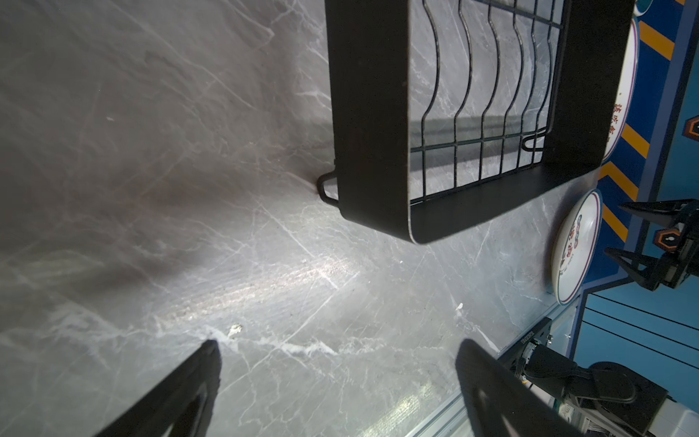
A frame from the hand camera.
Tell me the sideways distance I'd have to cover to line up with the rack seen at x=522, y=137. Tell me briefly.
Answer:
That's 21.4 centimetres right.
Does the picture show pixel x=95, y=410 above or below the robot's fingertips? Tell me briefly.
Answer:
In the picture, pixel x=95, y=410 is below the robot's fingertips.
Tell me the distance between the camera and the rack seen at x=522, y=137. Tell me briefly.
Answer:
About 28.7 centimetres.
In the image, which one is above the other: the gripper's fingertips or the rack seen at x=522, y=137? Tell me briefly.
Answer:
In the image, the rack seen at x=522, y=137 is above the gripper's fingertips.
